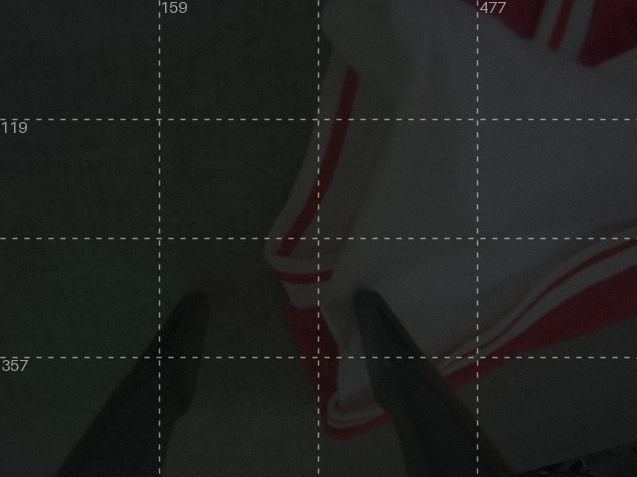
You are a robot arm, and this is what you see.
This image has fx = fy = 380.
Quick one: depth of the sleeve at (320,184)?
approx. 9.2 cm
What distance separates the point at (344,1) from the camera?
approx. 7.7 cm
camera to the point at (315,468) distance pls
approx. 13.6 cm
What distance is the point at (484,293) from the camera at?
approx. 10.9 cm
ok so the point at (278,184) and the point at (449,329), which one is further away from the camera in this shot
the point at (449,329)
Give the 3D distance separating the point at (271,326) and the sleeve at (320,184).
approx. 4.4 cm
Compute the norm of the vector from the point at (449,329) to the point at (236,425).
approx. 7.3 cm
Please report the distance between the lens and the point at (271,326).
approx. 10.6 cm
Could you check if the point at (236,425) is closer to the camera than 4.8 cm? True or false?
false
